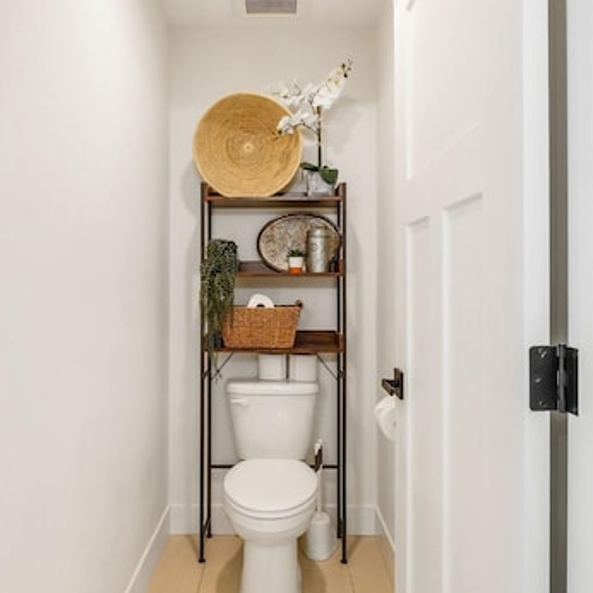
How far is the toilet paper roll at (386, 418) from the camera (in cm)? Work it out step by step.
Endpoints: (395, 396), (387, 439)
True size ≈ 11.9 cm
Apparent size = sqrt((395 - 387)^2 + (439 - 396)^2) = 44 px
Focal length ≈ 530 px
Distance from the camera = focal length * true size / apparent size = 530 * 11.9 / 44 = 143.3 cm
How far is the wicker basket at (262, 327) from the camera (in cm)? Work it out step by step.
Endpoints: (223, 327), (298, 327)
True size ≈ 31.6 cm
Apparent size = 298 - 223 = 75 px
Distance from the camera = focal length * true size / apparent size = 530 * 31.6 / 75 = 223.3 cm
